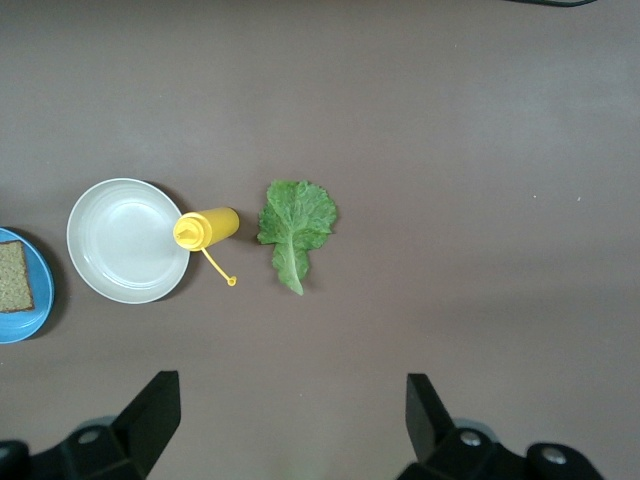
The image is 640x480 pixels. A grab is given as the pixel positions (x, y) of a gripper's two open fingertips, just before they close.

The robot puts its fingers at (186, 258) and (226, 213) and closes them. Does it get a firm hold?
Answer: Yes

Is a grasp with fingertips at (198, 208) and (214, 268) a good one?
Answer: No

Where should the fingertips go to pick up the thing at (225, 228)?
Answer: [[169, 217], [229, 242]]

